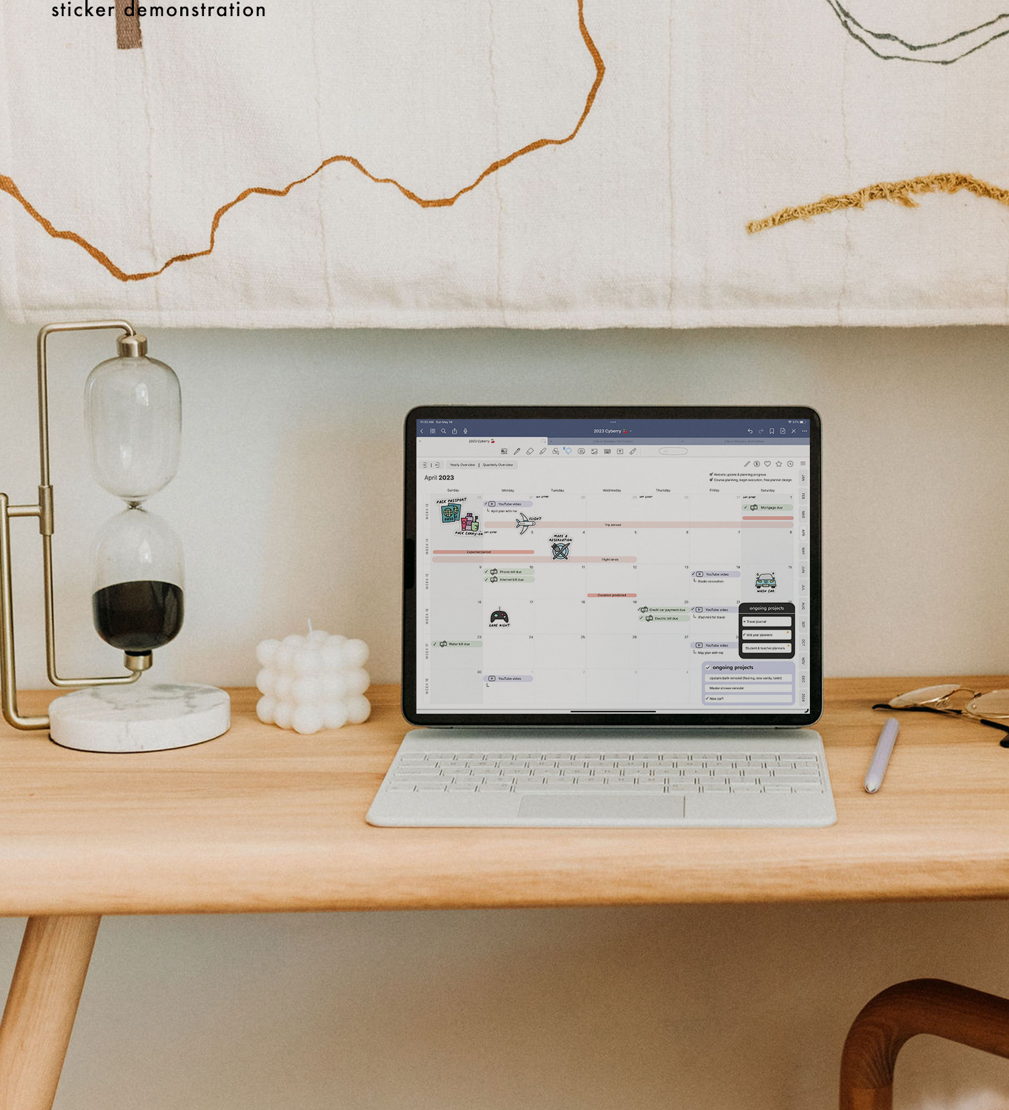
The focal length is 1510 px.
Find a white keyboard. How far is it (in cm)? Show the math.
Location: (607, 778)
Endpoints: (384, 782), (827, 778)
Span in the image = sqrt((827 - 384)^2 + (782 - 778)^2) = 443 px
Physical span: about 27.3 cm
Depth = focal length * physical span / span in the image = 1510 * 27.3 / 443 = 93.1 cm
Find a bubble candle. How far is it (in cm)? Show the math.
Location: (312, 681)
Endpoints: (255, 683), (370, 681)
Span in the image = sqrt((370 - 255)^2 + (683 - 681)^2) = 115 px
Physical span: about 7.9 cm
Depth = focal length * physical span / span in the image = 1510 * 7.9 / 115 = 103.7 cm
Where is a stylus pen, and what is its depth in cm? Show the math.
Location: (882, 755)
Endpoints: (869, 792), (894, 717)
Span in the image = sqrt((894 - 869)^2 + (792 - 717)^2) = 79 px
Physical span: about 5.0 cm
Depth = focal length * physical span / span in the image = 1510 * 5.0 / 79 = 95.6 cm
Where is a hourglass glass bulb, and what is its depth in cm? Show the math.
Location: (134, 477)
Endpoints: (134, 334), (141, 667)
Span in the image = sqrt((141 - 134)^2 + (667 - 334)^2) = 333 px
Physical span: about 22.6 cm
Depth = focal length * physical span / span in the image = 1510 * 22.6 / 333 = 102.5 cm
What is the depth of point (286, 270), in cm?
106.0
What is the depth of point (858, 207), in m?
1.058
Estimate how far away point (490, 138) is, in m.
1.051
